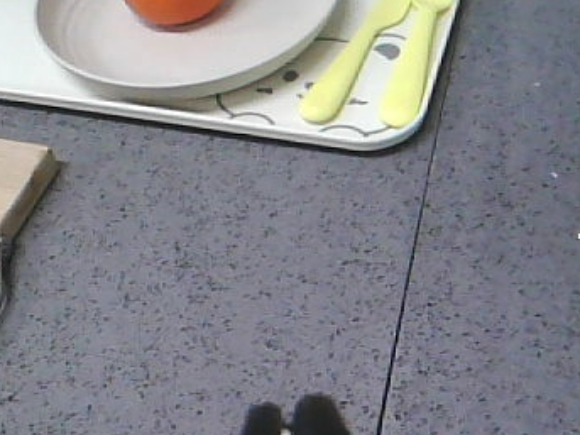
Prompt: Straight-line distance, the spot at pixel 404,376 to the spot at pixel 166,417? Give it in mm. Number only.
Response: 106

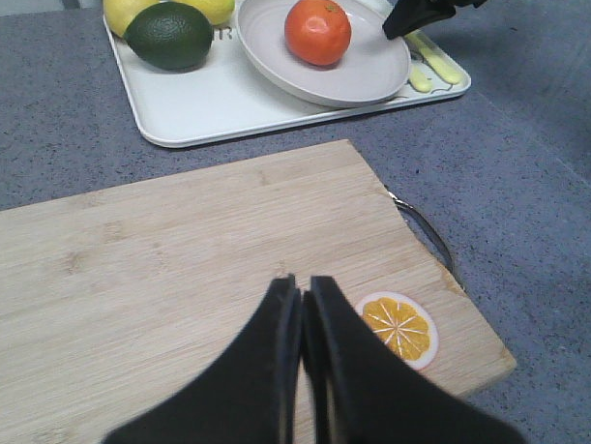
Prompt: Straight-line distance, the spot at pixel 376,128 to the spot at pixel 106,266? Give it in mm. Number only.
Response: 295

